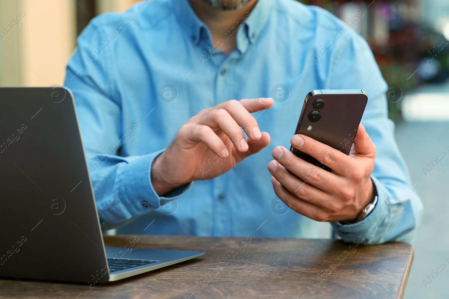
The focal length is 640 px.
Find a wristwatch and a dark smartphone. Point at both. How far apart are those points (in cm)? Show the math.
Wristwatch: pixel (365, 210), depth ≈ 112.2 cm
Dark smartphone: pixel (330, 119), depth ≈ 99.2 cm
Offset in the image plane ≈ 17.4 cm
Depth offset = 112.2 - 99.2 = 13.0 cm
Straight-line distance = √(offset in the image plane² + depth offset²) = √(17.4² + 13.0²) = 21.7 cm
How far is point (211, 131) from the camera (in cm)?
102.3
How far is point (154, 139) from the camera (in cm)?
144.7
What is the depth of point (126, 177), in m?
1.173
